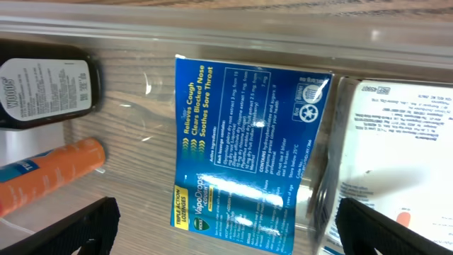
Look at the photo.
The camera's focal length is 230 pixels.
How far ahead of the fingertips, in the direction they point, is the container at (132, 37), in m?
0.107 m more.
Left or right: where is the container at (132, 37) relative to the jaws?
Hmm, left.
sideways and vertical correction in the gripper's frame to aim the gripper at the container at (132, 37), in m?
Shift 0.068 m left and 0.061 m up.
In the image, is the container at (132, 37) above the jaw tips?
Yes.
